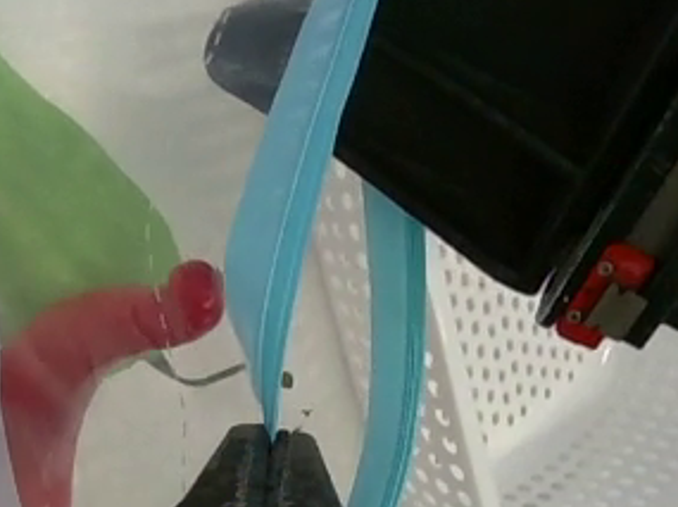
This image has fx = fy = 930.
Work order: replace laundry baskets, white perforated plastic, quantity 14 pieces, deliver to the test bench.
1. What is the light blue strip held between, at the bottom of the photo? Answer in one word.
Jaws
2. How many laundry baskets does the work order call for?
14 pieces
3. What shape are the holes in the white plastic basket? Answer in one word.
Oval
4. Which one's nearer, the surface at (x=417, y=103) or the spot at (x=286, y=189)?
the spot at (x=286, y=189)
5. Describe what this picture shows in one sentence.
A dark gripper holds a light blue strip of fabric above a white surface with a green and red printed design, with a white perforated basket and a black device with a red part nearby.
